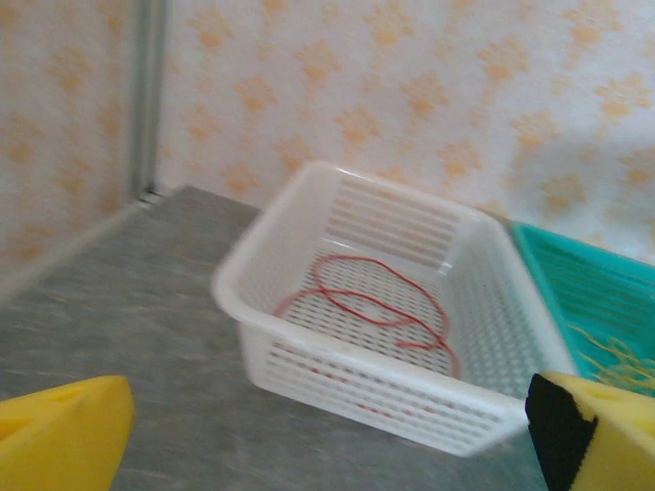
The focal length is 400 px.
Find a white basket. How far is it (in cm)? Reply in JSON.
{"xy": [319, 357], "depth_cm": 26.0}
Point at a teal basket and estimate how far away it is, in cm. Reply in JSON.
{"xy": [597, 292], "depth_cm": 54.3}
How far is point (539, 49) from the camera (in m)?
0.46
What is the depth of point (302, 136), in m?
0.56
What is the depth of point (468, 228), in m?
0.53
